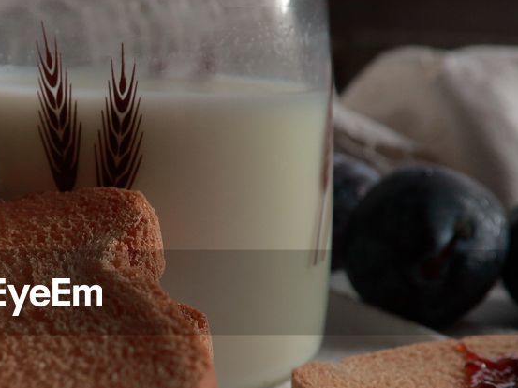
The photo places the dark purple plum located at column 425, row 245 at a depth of 34.4 cm.
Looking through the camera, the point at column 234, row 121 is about 28.3 cm away.
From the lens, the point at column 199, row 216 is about 28.7 cm away.
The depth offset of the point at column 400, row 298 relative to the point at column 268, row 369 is 4.8 cm.
